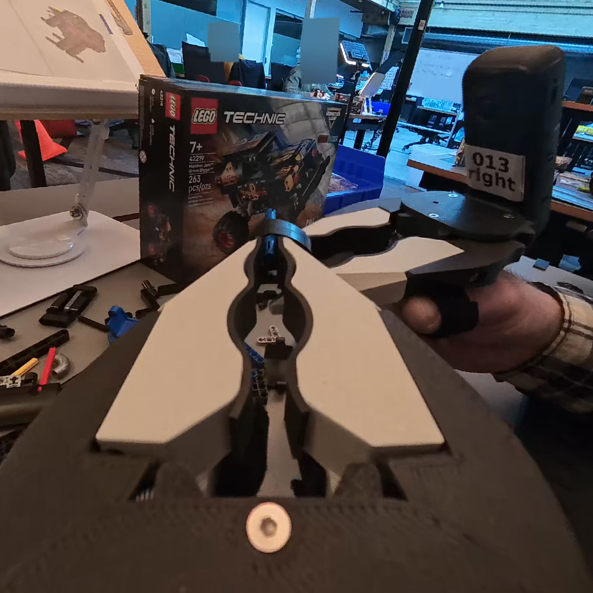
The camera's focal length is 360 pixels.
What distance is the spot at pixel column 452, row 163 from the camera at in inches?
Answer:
The depth is 70.9 inches.
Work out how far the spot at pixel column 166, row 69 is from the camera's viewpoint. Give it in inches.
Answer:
Estimated at 131.4 inches.
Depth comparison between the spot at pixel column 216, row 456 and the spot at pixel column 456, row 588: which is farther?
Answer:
The more distant is the spot at pixel column 216, row 456.
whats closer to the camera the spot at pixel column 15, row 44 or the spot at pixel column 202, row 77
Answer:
The spot at pixel column 15, row 44, by the look of it.
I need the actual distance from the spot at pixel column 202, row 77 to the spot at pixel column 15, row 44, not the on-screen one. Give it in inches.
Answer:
It comes to 127.6 inches.
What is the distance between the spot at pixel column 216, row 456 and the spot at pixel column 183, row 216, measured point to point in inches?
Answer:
That's roughly 11.9 inches.
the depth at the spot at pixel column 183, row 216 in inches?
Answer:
Depth: 13.3 inches.
